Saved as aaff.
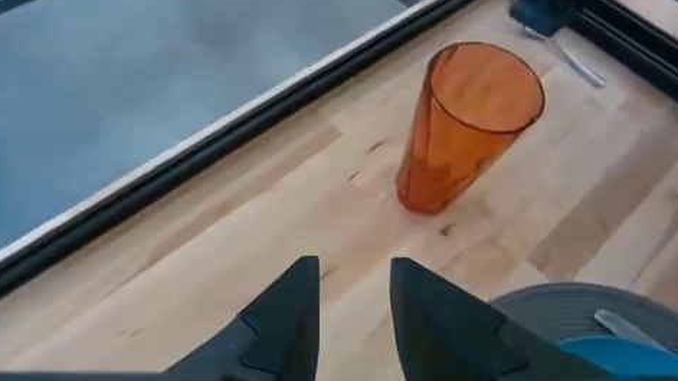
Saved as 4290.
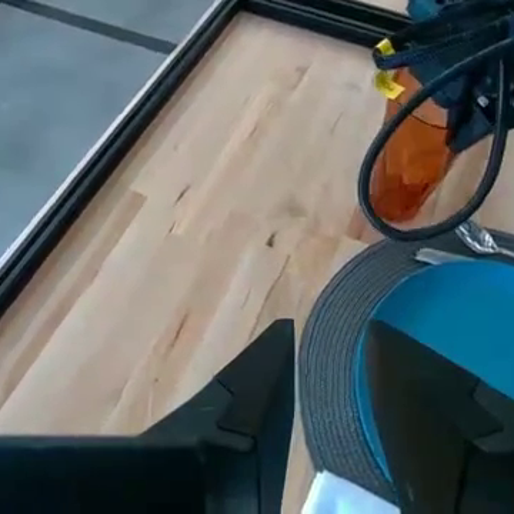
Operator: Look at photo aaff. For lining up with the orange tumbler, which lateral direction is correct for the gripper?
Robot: Right.
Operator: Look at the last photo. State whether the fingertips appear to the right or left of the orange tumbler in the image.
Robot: Left.
